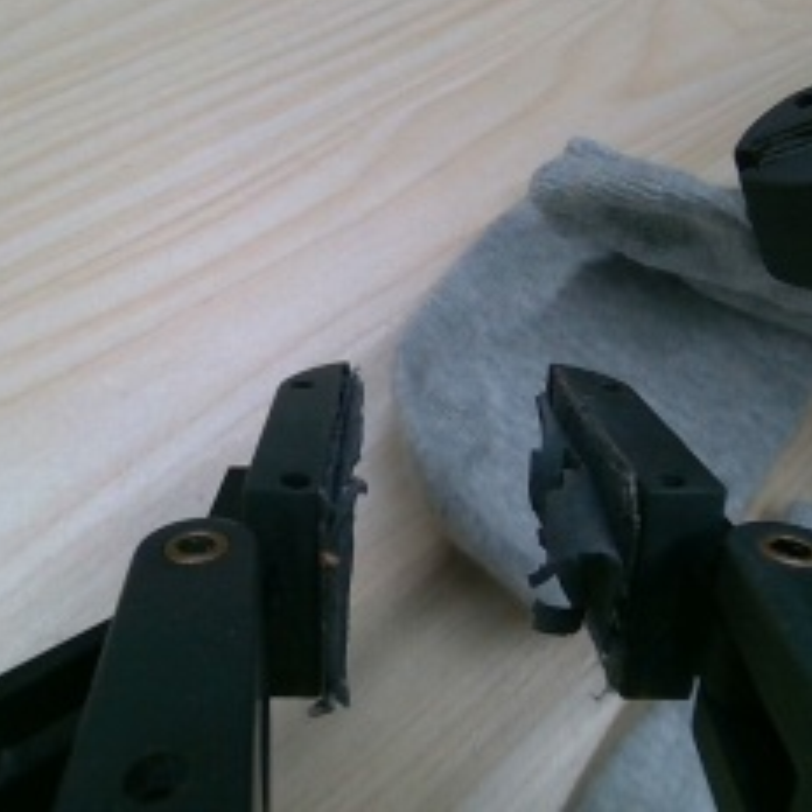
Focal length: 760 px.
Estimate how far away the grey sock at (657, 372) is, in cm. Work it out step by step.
Physical size ≈ 7.8 cm
Endpoints: (500, 220), (762, 473)
Size in the image = √((762 − 500)² + (473 − 220)²) = 364 px
Depth = focal length × physical size ÷ size in the image = 760 × 7.8 ÷ 364 = 16.3 cm
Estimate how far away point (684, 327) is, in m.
0.17
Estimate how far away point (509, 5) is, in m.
0.23
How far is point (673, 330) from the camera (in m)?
0.17
